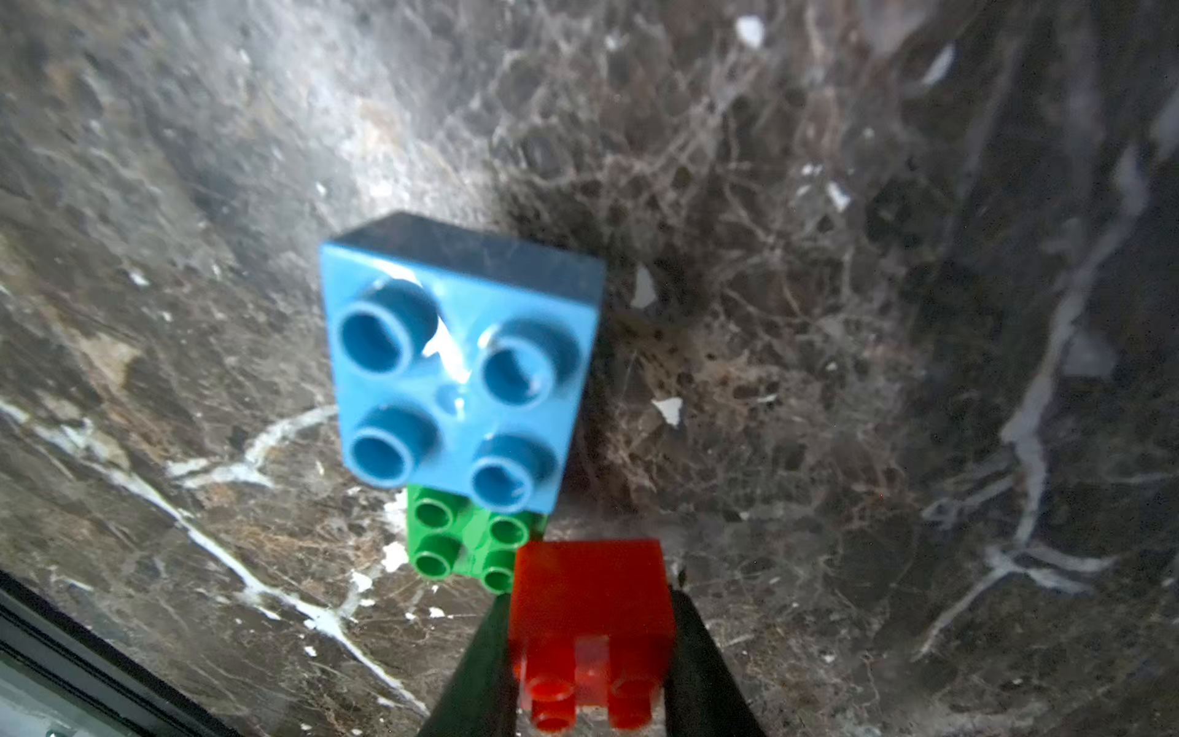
> Is the red brick more than 7.6 centimeters in width? (Y/N)
N
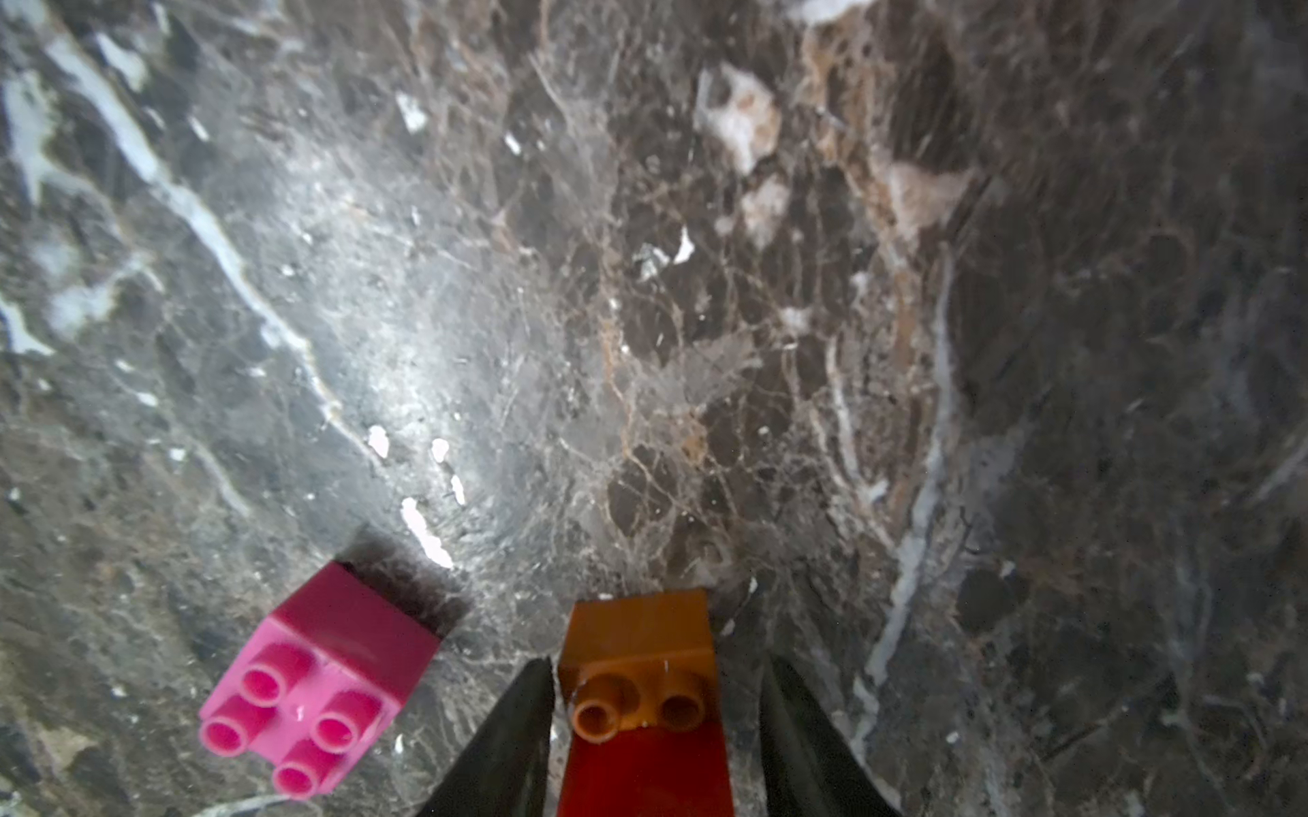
> Is the pink brick located at [318, 685] more than 2 centimeters in width? (Y/N)
Y
